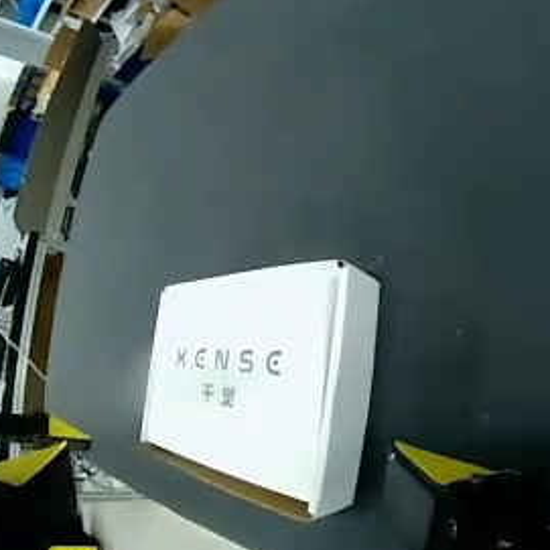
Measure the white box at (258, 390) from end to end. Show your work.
Actual size ≈ 14.5 cm
Edge pixels: (245, 495), (274, 267)
Size in the image = √((274 − 245)² + (495 − 267)²) = 230 px
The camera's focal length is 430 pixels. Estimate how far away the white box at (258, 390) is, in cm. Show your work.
Distance from the camera = focal length × actual size ÷ size in the image = 430 × 14.5 ÷ 230 = 27.1 cm
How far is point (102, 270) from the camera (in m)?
0.622
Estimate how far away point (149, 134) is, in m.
0.613
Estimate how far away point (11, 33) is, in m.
2.810
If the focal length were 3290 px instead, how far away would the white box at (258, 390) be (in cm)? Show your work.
Distance from the camera = focal length × actual size ÷ size in the image = 3290 × 14.5 ÷ 230 = 207.4 cm
